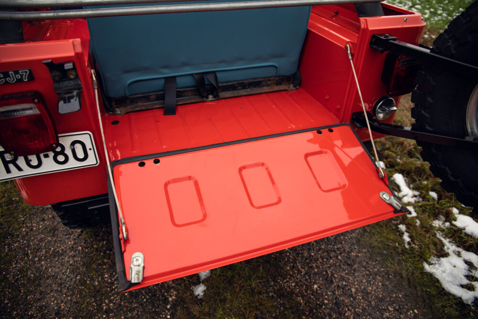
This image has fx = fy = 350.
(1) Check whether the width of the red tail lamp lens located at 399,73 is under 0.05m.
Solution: no
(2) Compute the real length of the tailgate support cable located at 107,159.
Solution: approximately 0.53m
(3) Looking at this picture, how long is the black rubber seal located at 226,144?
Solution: approximately 0.86m
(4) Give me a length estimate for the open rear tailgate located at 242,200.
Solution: approximately 0.92m
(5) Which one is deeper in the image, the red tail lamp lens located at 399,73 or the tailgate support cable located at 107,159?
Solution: the red tail lamp lens
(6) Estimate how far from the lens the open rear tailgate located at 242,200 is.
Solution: approximately 1.20m
